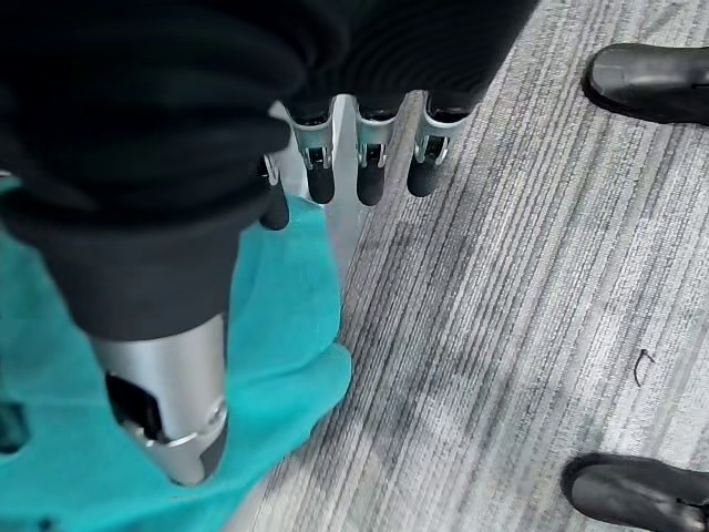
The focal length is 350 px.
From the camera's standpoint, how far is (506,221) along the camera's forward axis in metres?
0.36

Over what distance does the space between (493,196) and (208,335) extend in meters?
0.36

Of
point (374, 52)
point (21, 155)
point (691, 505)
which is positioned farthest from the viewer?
point (691, 505)

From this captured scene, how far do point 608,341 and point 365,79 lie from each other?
38.7 cm

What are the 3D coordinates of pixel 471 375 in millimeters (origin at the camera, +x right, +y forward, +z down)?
(138, 364, 96)

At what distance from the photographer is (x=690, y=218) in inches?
13.13

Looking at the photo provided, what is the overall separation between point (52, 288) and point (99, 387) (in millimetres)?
35

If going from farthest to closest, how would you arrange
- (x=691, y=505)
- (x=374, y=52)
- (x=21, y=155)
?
1. (x=691, y=505)
2. (x=374, y=52)
3. (x=21, y=155)

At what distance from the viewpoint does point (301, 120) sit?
5.00 inches

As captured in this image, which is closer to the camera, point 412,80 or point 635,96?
point 412,80

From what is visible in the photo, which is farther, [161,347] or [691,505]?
[691,505]

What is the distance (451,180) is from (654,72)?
20.8cm

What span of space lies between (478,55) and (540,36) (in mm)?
403

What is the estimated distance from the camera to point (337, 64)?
70 mm

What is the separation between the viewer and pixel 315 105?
4.42 inches

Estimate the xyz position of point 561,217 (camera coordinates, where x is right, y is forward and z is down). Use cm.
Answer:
(22.3, 35.3, -6.5)

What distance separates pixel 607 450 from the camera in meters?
0.34

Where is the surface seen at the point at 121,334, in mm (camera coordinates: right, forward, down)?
(-38, 61, 9)

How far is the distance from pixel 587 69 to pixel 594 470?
40.0 cm

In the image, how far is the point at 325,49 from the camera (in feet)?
0.21

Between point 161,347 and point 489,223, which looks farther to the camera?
point 489,223

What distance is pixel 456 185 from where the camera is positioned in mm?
373

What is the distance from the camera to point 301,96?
84mm
